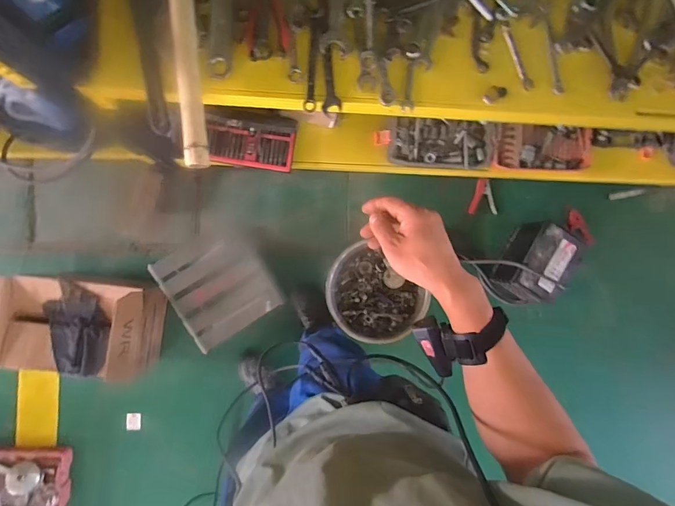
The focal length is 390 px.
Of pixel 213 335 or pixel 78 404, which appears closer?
pixel 213 335

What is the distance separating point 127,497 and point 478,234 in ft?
5.119

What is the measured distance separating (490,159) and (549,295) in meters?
0.514

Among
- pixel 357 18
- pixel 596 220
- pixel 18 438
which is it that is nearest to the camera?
pixel 357 18

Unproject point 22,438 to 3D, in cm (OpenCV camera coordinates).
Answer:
(-100.8, 59.5, 126.3)

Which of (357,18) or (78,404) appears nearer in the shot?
(357,18)

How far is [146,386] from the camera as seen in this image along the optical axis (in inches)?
53.16

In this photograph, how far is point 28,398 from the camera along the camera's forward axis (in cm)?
125.7

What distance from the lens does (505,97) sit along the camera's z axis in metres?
0.694

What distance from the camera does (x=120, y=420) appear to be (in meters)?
1.348

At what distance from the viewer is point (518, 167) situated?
1.218 metres

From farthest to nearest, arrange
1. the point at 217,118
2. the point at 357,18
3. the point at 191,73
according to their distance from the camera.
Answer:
the point at 217,118
the point at 357,18
the point at 191,73

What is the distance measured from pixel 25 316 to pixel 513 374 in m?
1.265

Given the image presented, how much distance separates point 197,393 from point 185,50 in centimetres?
112.4

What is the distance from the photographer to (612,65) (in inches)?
27.77

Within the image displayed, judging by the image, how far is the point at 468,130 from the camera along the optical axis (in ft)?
3.921

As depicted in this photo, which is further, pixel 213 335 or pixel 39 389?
pixel 39 389

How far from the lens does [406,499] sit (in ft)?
1.034

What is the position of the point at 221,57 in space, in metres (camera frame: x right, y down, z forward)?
(-0.182, -0.306, 0.618)

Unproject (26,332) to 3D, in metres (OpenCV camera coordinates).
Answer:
(-0.865, 0.222, 1.100)

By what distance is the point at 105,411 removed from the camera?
1341 mm

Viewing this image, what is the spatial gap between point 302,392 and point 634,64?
0.832 meters

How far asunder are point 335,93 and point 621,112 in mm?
546
